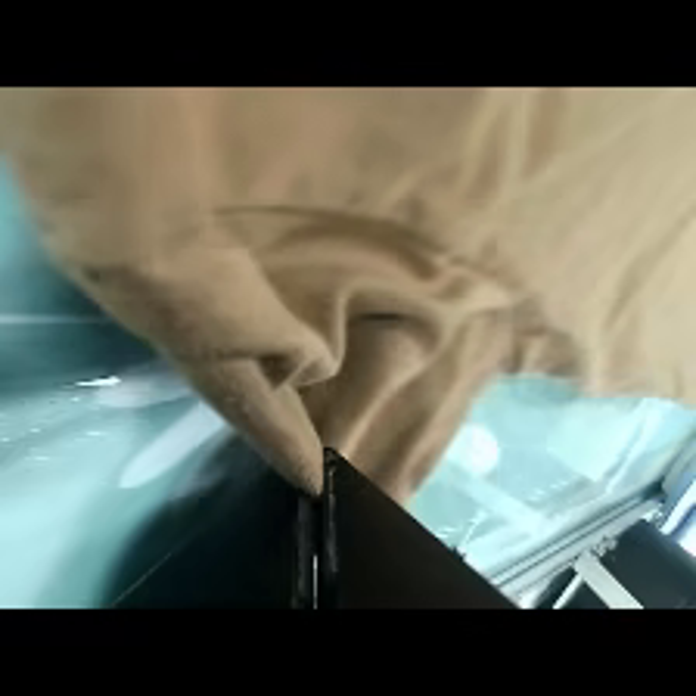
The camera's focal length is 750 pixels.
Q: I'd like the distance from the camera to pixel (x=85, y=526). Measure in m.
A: About 0.173 meters from the camera.
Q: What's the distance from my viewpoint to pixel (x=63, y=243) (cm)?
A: 12.6 centimeters.
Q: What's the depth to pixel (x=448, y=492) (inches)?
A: Roughly 12.9 inches.
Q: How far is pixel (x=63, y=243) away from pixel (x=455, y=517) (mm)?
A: Estimated: 264 millimeters.
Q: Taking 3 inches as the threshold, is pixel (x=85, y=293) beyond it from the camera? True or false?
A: true
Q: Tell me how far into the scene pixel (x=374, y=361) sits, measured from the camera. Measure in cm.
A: It's 20.3 centimeters away.
